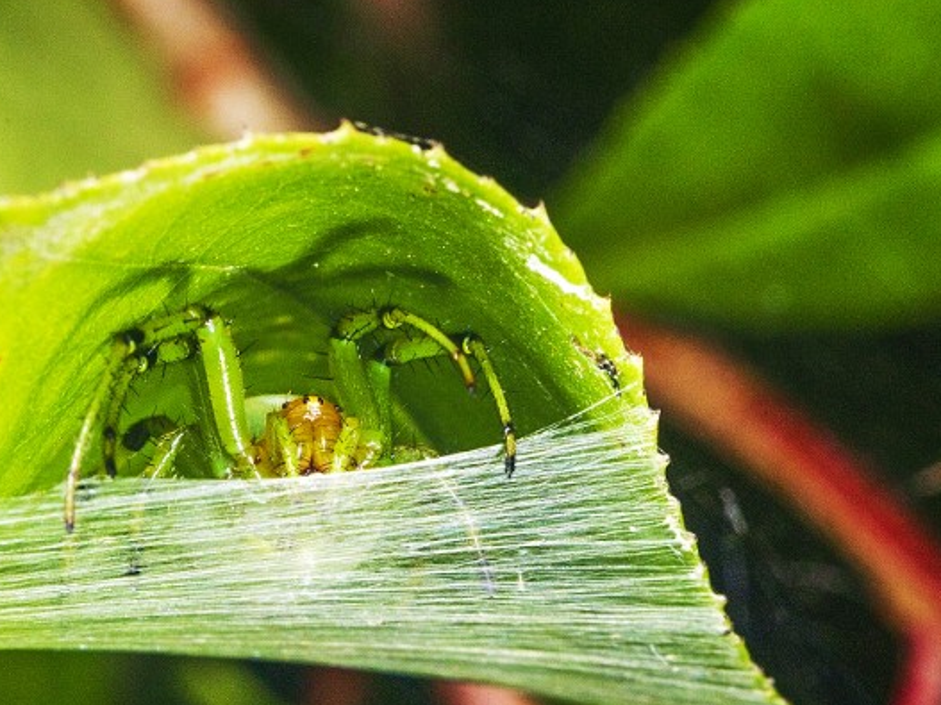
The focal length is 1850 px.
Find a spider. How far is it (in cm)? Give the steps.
Pixel: (284, 418)
Endpoints: (84, 418), (499, 379)
Size in the image = √((499 − 84)² + (418 − 379)²) = 417 px
Real size ≈ 1.6 cm
Depth = focal length × real size ÷ size in the image = 1850 × 1.6 ÷ 417 = 7.1 cm
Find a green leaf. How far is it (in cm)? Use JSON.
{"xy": [359, 534], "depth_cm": 7.5}
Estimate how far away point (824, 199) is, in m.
0.109
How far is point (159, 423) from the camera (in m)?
0.075
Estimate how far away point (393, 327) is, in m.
0.070
